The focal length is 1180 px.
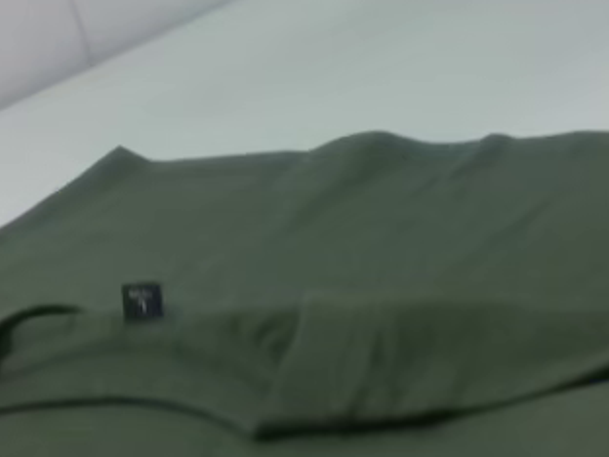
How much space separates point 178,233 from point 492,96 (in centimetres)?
21.4

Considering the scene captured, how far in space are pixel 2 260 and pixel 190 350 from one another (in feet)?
0.70

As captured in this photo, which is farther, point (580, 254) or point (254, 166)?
point (254, 166)

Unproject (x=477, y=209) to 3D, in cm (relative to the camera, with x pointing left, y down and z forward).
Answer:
(-7.5, -0.8, 51.3)

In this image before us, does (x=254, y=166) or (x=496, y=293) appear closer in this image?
(x=496, y=293)

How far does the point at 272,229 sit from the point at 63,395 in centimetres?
15.0

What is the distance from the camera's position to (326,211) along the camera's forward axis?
566 mm

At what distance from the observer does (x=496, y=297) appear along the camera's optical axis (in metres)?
0.41

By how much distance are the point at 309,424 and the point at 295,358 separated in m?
0.05

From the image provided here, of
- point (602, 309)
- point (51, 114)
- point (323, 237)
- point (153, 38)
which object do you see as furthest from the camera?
point (153, 38)

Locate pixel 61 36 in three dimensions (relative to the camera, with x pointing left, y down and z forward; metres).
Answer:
(0.238, -0.188, 1.165)

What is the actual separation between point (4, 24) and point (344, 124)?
51.2 centimetres

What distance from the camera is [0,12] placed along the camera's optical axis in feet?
3.65

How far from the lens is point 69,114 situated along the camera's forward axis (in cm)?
99.2

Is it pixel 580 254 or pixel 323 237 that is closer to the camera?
pixel 580 254

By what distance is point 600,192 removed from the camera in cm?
49.5

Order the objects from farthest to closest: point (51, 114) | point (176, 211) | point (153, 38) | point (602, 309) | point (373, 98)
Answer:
point (153, 38)
point (51, 114)
point (373, 98)
point (176, 211)
point (602, 309)

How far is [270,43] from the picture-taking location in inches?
41.15

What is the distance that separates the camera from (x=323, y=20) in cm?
109.1

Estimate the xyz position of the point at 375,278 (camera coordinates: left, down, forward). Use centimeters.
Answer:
(-2.8, 2.0, 46.8)

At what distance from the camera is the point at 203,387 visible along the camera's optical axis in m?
0.42

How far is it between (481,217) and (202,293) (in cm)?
12.4

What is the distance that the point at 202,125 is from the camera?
0.82 metres
